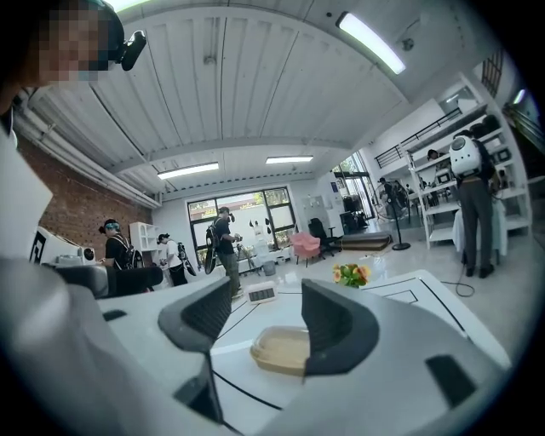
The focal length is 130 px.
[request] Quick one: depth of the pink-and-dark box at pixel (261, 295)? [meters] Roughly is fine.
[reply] 0.50
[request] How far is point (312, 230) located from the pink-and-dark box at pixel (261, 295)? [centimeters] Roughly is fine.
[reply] 344
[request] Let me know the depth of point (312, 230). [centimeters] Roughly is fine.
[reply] 367
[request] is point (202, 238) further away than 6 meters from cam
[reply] No
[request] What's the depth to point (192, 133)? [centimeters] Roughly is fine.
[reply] 170
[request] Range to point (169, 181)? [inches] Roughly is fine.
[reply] 109
